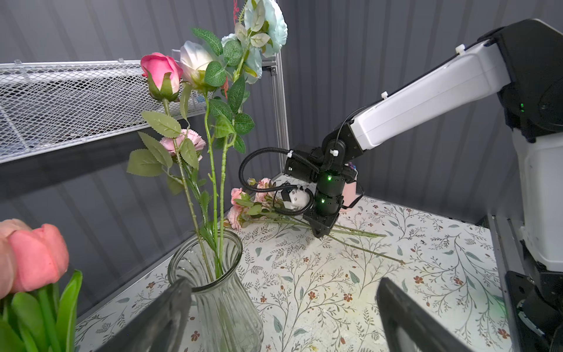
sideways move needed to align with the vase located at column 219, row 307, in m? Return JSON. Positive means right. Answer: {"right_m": -0.084}
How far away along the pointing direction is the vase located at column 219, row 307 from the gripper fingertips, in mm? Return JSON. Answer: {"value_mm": 102}
